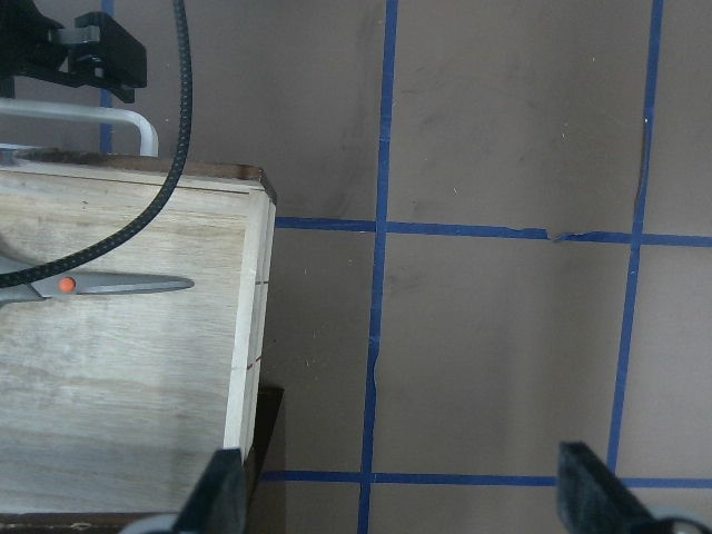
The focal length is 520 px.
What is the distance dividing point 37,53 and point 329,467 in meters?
0.399

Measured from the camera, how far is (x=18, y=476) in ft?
1.131

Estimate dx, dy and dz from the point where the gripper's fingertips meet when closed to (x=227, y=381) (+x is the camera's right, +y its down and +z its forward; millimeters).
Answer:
(-101, 19, 193)

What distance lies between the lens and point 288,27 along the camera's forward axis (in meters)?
0.444

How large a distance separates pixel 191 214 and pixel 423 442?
0.300 meters

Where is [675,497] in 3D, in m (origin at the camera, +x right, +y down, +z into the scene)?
(0.315, 0.227, 0.507)

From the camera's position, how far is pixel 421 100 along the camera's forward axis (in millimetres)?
455

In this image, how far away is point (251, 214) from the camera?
0.311 metres

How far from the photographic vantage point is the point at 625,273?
48.0 centimetres

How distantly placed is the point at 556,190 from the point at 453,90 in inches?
5.12

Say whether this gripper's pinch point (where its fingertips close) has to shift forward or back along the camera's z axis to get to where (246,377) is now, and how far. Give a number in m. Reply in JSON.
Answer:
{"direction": "forward", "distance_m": 0.147}

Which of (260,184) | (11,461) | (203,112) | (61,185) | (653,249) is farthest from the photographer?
(653,249)

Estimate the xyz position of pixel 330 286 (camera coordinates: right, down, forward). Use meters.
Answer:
(-0.024, 0.016, 0.470)

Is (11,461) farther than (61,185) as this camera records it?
Yes

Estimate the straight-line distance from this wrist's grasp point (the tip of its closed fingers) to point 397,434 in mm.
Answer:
343

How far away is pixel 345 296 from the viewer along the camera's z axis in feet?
1.548

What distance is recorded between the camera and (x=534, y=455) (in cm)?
49.6

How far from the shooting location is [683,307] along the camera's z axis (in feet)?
1.594

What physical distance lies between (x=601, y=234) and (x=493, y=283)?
10.9 cm

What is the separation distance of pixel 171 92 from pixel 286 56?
0.342ft

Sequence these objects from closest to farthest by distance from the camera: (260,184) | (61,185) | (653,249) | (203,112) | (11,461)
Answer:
(260,184)
(61,185)
(11,461)
(203,112)
(653,249)

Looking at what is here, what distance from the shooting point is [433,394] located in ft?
1.591

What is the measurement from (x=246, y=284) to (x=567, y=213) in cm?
31.2

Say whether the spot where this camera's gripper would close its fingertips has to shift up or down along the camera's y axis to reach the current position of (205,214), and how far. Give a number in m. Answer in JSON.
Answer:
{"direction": "up", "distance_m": 0.095}

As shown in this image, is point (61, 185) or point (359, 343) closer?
point (61, 185)

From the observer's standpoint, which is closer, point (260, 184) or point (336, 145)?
point (260, 184)

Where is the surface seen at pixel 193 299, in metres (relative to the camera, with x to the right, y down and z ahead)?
(-0.112, 0.021, 0.354)
